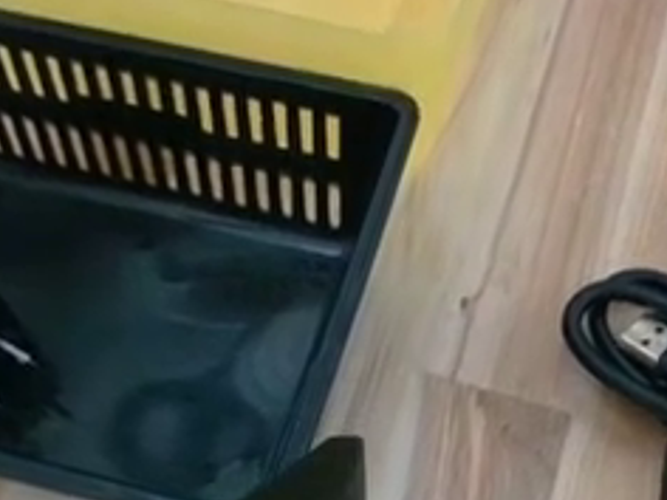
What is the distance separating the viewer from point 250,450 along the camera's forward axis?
0.764ft

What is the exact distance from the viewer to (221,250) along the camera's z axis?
0.871 feet

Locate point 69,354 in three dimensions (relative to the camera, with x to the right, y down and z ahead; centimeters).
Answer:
(-6.9, 2.8, 25.1)

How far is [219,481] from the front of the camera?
22.9cm

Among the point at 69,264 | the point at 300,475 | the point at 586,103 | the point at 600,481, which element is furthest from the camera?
the point at 586,103

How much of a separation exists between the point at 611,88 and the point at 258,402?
152mm

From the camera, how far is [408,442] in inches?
9.17

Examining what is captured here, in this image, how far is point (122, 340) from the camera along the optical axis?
25.2 centimetres

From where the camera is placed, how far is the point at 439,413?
0.776 feet

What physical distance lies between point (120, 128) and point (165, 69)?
29 millimetres

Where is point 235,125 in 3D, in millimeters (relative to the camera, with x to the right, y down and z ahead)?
(-24, -31, 243)

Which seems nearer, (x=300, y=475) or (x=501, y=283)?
(x=300, y=475)

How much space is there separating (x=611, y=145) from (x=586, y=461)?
0.105m

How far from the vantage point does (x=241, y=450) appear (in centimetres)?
23.3

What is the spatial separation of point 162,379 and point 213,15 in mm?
93

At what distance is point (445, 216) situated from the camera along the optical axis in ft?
0.887

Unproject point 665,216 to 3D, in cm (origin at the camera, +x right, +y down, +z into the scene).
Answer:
(9.9, -1.0, 26.4)

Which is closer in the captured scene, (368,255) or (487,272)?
(368,255)

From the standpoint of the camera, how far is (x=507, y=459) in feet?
0.748

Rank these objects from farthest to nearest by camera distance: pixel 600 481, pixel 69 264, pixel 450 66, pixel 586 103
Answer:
pixel 586 103 → pixel 69 264 → pixel 450 66 → pixel 600 481

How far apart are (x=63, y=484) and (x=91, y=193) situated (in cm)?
11.5

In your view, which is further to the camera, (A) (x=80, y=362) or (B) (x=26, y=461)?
(A) (x=80, y=362)
